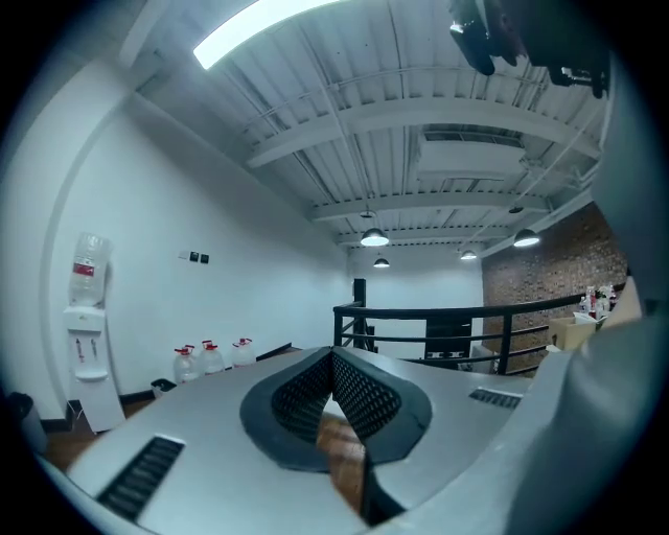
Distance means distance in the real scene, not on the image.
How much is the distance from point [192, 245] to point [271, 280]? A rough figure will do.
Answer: roughly 123 cm
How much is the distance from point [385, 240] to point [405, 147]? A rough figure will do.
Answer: roughly 150 cm
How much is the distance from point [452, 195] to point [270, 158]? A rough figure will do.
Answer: roughly 314 cm
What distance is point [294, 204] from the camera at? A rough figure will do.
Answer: roughly 284 cm
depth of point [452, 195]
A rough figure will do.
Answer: roughly 245 cm
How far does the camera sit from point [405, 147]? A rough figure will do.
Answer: roughly 176 cm
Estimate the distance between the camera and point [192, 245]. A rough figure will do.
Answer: roughly 124 cm
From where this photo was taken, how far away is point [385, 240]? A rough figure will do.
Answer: roughly 268 cm
